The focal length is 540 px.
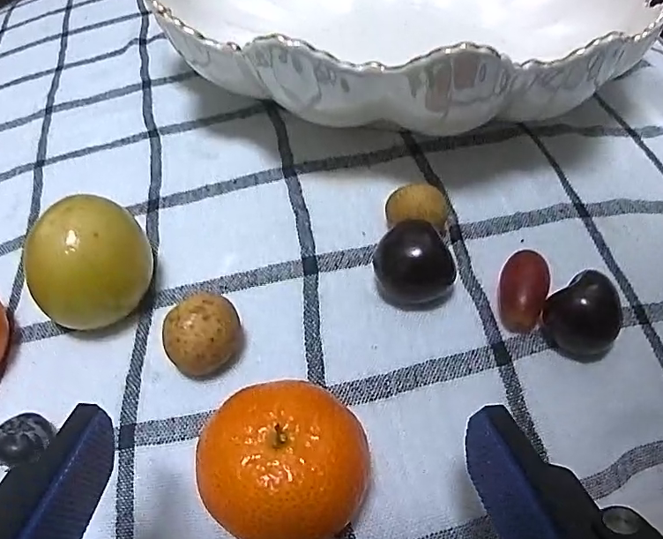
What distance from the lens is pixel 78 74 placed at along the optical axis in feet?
0.995

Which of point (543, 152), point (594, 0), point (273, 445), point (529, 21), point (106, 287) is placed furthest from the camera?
point (529, 21)

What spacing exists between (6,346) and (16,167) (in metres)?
0.118

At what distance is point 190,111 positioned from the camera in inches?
10.66

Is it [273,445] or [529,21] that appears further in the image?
[529,21]

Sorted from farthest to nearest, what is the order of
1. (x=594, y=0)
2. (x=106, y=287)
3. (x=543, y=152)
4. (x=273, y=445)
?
(x=594, y=0)
(x=543, y=152)
(x=106, y=287)
(x=273, y=445)

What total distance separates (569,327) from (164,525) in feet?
0.460

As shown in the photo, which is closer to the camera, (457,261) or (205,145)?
(457,261)

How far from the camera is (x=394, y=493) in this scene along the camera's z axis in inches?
5.83

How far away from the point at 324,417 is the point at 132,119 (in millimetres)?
209

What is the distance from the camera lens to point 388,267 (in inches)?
7.11

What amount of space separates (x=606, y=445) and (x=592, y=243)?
86 mm

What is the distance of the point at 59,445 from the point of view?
0.090 m

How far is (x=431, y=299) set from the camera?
185 mm

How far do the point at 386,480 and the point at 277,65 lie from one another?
145 mm

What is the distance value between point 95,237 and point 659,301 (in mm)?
210

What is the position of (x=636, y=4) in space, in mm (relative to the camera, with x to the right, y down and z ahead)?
(166, -140, 231)

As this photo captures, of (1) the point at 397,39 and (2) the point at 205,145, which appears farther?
(1) the point at 397,39

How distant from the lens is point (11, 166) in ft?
0.819

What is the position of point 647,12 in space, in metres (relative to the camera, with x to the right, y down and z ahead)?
(0.158, -0.124, 0.211)

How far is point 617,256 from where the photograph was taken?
0.199 metres

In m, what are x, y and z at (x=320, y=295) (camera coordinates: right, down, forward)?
(-0.004, 0.010, 0.195)

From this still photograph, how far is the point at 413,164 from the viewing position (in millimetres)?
238
